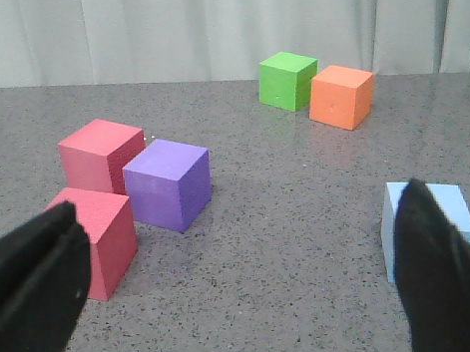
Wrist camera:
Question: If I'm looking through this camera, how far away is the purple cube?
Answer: The purple cube sits about 438 millimetres away.

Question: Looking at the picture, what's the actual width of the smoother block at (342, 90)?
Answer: Probably around 83 millimetres.

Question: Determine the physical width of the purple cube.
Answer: Just about 92 millimetres.

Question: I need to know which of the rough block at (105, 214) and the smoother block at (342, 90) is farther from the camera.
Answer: I'd go with the smoother block.

